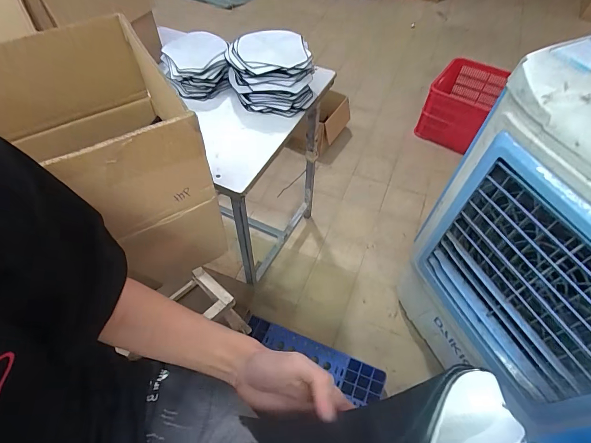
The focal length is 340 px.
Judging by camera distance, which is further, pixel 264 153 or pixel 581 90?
pixel 264 153

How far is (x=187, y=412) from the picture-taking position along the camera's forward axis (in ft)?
1.290

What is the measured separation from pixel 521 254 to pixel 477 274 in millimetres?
148

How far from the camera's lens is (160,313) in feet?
1.102

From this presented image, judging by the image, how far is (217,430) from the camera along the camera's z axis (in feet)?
1.290

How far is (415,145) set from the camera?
2.018m

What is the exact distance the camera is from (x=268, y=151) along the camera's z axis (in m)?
0.883

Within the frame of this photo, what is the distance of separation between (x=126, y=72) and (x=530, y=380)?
1.118 meters

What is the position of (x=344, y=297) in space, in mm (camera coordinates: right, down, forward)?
(208, 329, 1472)

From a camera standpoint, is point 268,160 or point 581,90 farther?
point 268,160

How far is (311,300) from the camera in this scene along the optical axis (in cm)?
146.1

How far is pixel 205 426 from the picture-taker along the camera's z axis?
391 mm

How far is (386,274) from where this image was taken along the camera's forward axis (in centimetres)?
153.0

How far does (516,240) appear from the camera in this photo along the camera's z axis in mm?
812

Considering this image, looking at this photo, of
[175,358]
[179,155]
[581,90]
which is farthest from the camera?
[581,90]

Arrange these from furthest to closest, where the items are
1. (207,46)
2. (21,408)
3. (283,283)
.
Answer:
(283,283), (207,46), (21,408)

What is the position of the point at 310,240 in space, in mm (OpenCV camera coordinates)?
(64, 89, 1610)

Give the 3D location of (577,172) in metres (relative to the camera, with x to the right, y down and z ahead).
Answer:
(0.486, -0.084, 0.623)

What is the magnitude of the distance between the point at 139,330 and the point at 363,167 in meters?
1.779

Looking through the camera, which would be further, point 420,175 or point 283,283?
point 420,175

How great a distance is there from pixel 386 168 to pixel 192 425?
1736 millimetres

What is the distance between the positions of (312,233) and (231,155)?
0.821m

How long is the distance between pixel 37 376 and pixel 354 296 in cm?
131.5
